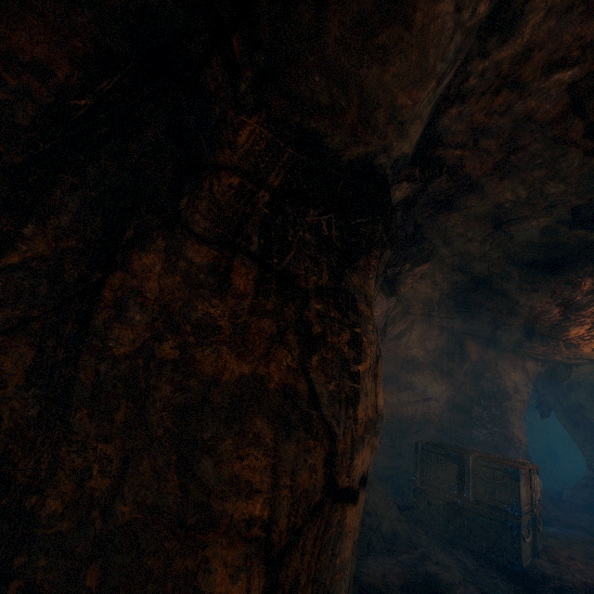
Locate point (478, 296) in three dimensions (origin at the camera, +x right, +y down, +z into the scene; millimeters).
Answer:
(4016, -10, 6574)

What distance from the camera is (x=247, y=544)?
1729 millimetres

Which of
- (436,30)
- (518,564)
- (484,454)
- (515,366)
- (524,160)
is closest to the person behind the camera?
(436,30)

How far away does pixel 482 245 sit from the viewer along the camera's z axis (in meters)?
4.97

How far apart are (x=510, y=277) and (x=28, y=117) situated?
7017mm

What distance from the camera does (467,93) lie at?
2.76m

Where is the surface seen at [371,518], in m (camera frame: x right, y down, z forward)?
(1.40, 4.16, 5.58)

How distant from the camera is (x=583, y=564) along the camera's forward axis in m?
6.22

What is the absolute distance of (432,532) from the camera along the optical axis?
6375mm

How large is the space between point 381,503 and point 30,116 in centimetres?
773

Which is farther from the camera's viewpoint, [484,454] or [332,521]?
[484,454]

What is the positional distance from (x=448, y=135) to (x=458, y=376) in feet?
32.3

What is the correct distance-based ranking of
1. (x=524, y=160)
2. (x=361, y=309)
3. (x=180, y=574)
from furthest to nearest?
(x=524, y=160), (x=361, y=309), (x=180, y=574)

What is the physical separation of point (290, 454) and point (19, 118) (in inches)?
127

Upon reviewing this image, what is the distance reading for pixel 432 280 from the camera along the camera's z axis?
21.6 ft

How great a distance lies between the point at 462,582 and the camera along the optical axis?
4566 mm

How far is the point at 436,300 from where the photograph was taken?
742 centimetres

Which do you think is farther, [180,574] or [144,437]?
[144,437]

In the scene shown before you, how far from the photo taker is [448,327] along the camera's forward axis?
9.67 meters

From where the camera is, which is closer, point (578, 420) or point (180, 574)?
point (180, 574)

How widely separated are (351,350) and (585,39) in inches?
118

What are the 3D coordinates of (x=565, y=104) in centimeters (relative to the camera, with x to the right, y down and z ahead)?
(249, -179, 275)

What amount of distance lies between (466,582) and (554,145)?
20.3 feet
